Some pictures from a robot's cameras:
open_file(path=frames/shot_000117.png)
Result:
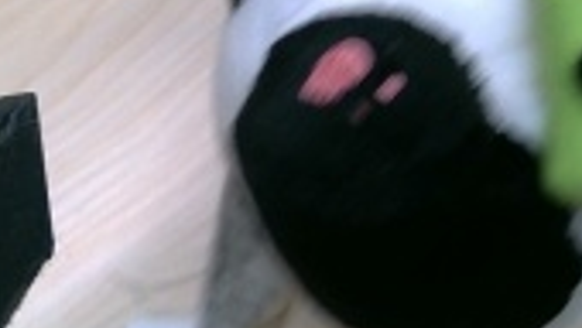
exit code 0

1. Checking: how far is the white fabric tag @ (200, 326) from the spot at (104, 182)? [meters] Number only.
0.062
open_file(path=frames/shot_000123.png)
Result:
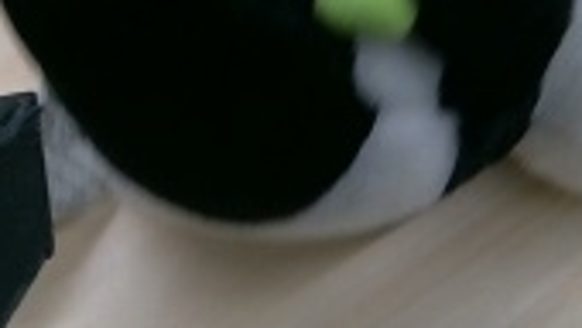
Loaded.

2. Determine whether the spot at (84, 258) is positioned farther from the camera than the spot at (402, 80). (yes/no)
yes
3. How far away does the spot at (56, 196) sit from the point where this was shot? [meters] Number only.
0.209
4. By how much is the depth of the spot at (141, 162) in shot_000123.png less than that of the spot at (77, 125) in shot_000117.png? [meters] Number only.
0.120
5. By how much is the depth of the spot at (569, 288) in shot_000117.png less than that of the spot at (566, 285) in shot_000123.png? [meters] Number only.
0.058
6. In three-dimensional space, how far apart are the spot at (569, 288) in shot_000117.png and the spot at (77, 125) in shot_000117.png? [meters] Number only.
0.183
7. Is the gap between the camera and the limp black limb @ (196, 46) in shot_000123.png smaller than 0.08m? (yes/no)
no
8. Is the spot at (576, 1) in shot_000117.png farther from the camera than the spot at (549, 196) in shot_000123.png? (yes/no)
no
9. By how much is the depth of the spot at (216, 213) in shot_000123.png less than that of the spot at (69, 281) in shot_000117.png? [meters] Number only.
0.085
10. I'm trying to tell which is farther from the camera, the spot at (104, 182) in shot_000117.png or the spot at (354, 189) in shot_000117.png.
spot at (104, 182) in shot_000117.png
